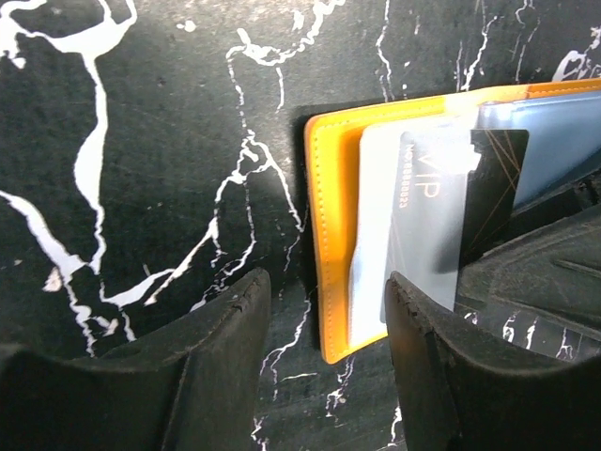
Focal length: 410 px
Estimate the camera's range to the spot at pixel [207, 426].
1: 78 millimeters
2: 140 millimeters
Answer: 1
From the camera, how far is the open card holder @ [331, 236]?
1: 314 millimeters
2: 658 millimeters
3: 149 millimeters
4: 71 millimeters
Answer: 3
In this picture, how far from the camera is the spot at pixel [309, 207]?
1: 627 millimeters
2: 305 millimeters
3: 148 millimeters
Answer: 3
What's the distance to the spot at pixel [575, 90] from the camera position?
1: 164 millimeters
2: 109 millimeters
3: 73 millimeters
Answer: 1
How much distance separates the camera from the spot at pixel [5, 140]?
1: 22 millimeters
2: 107 millimeters
3: 10 millimeters
4: 49 millimeters
Answer: 2
The spot at pixel [237, 166] is how far from the camera?
1: 132 millimeters
2: 198 millimeters
Answer: 1
What's the range from the camera to the spot at pixel [235, 243]?
1: 228 millimeters
2: 142 millimeters
3: 56 millimeters
4: 89 millimeters
Answer: 2
camera to the spot at pixel [76, 281] distance pls
1: 127 millimeters
2: 76 millimeters
Answer: 1
